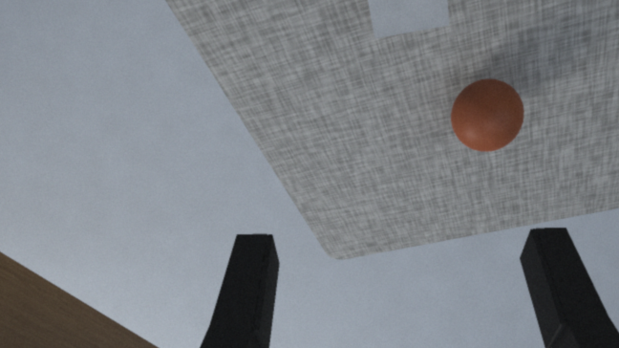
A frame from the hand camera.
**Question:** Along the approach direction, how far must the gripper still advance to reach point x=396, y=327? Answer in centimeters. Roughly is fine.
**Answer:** 19 centimeters.

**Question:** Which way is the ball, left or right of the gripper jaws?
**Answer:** Right.

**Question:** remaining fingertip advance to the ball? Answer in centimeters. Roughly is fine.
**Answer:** 14 centimeters.

